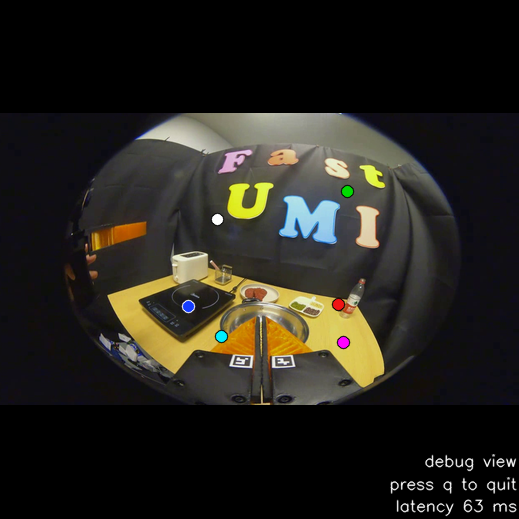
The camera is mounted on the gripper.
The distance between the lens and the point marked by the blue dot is 39.0 cm.
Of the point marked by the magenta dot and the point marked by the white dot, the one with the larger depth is the point marked by the white dot.
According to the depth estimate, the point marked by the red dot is 63.1 cm from the camera.
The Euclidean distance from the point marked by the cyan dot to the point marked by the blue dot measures 16.6 cm.
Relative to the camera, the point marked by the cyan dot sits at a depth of 33.9 cm.
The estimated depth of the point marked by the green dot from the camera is 62.1 cm.
